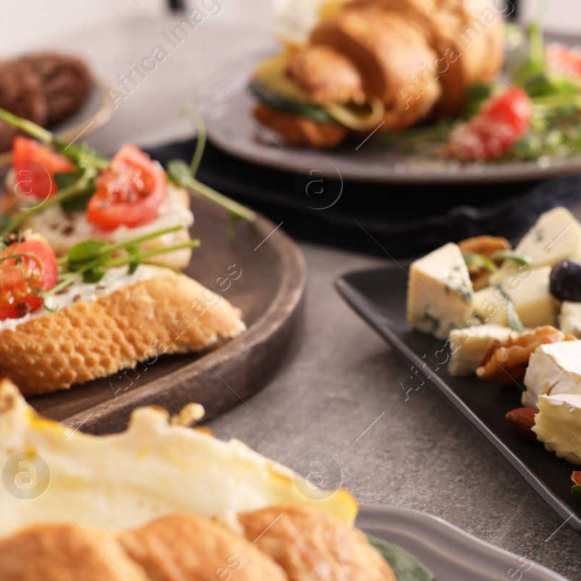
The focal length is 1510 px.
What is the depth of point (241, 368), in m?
0.581
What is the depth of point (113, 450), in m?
0.431
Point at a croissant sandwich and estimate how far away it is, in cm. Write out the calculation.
Pixel: (384, 59)
Endpoints: (258, 111), (498, 12)
Apparent span = √((498 − 258)² + (111 − 12)²) = 260 px
True span ≈ 13.5 cm
Distance from the camera = focal length × true span / apparent span = 1510 × 13.5 / 260 = 78.4 cm
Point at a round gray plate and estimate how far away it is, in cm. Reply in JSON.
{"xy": [399, 165], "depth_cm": 74.9}
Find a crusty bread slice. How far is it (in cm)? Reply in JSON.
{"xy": [71, 231], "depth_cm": 63.5}
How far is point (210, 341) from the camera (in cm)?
58.2
